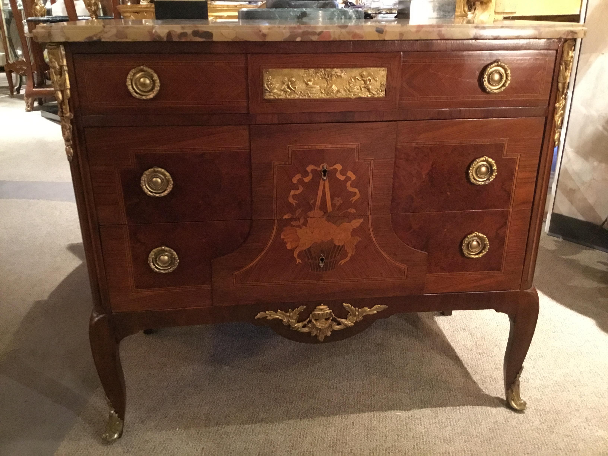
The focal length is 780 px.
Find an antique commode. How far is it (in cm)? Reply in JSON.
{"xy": [308, 173], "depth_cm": 160.4}
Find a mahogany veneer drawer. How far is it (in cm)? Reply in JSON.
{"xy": [169, 84], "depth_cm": 150.8}
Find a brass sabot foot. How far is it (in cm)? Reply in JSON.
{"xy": [515, 394], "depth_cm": 188.2}
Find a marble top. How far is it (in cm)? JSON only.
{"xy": [301, 30], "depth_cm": 148.0}
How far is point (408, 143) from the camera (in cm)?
160.8
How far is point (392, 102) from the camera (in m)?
1.571
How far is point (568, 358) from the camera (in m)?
2.083
